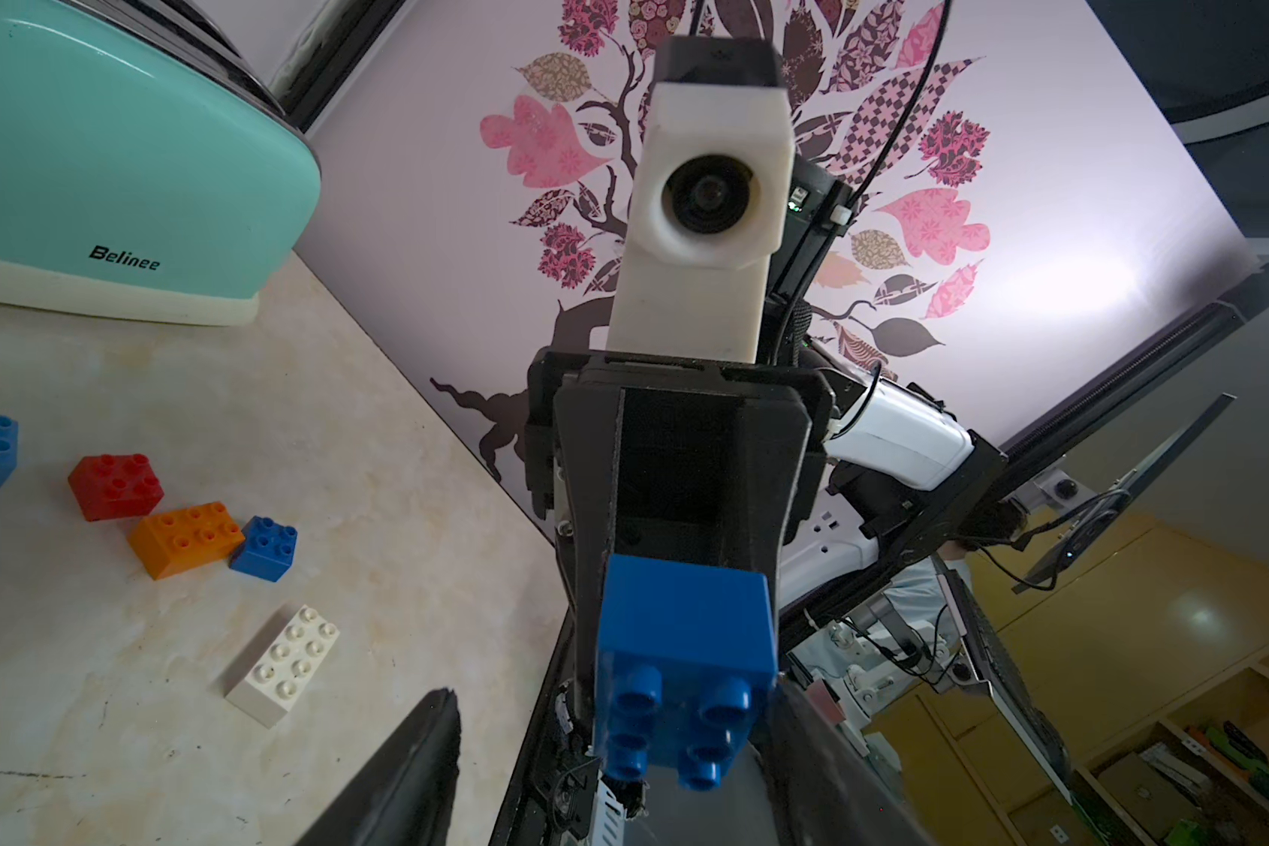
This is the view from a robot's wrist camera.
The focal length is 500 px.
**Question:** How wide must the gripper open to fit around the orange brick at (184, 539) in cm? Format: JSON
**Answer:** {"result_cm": 3.4}

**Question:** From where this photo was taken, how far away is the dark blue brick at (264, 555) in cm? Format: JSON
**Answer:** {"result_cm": 34.5}

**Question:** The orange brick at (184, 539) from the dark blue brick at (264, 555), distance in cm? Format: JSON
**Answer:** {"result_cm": 4.8}

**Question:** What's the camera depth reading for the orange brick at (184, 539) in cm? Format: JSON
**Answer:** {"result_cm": 30.7}

